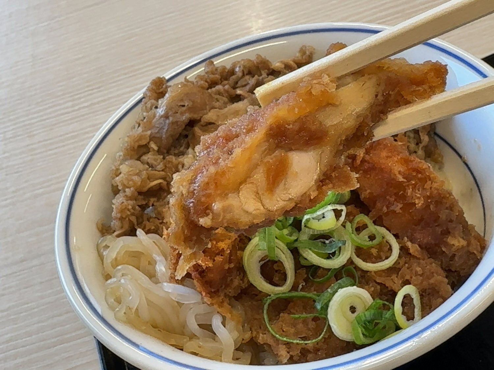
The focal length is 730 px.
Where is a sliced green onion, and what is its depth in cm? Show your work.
Location: (301, 316)
Endpoints: (268, 296), (319, 340)
Span in pixels = sqrt((319 - 268)^2 + (340 - 296)^2) = 67 px
Physical span: about 2.3 cm
Depth = focal length * physical span / span in pixels = 730 * 2.3 / 67 = 25.1 cm
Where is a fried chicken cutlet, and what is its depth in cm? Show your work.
Location: (289, 152)
Endpoints: (170, 229), (439, 63)
Span in pixels = sqrt((439 - 170)^2 + (229 - 63)^2) = 316 px
Physical span: about 8.9 cm
Depth = focal length * physical span / span in pixels = 730 * 8.9 / 316 = 20.6 cm
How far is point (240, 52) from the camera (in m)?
0.32
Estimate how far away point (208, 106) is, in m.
0.29
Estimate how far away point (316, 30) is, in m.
0.31
